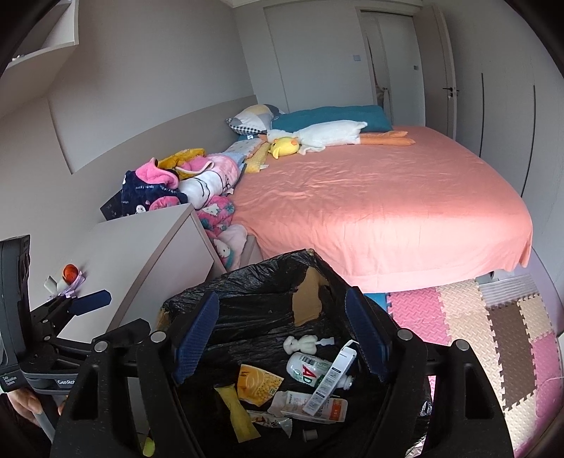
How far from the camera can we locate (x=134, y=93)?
68.2 centimetres

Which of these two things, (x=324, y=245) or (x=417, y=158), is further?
(x=417, y=158)

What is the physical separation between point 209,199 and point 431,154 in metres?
1.311

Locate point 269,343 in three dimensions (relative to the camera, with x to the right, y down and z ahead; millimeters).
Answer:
(-31, 246, 459)

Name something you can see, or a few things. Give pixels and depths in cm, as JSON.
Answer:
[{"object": "slim white box", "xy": [329, 378], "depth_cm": 31.5}, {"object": "trash bag", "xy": [253, 292], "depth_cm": 40.0}, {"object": "yellow wrapper", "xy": [238, 412], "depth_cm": 30.9}]

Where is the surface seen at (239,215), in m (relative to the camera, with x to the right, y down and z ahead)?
(-0.183, -0.092, 0.901)

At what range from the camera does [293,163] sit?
1.283m

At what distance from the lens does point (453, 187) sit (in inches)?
29.93

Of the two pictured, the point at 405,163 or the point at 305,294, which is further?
the point at 405,163

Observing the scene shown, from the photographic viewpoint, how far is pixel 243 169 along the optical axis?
51.27 inches

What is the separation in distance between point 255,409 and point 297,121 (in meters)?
1.851

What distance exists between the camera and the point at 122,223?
49.6 centimetres

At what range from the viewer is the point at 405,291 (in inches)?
36.85

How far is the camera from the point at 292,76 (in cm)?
220.0

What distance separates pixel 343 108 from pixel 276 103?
1206mm

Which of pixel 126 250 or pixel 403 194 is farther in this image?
pixel 403 194

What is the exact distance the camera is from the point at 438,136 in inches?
50.54

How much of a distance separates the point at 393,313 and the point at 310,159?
99.6 centimetres
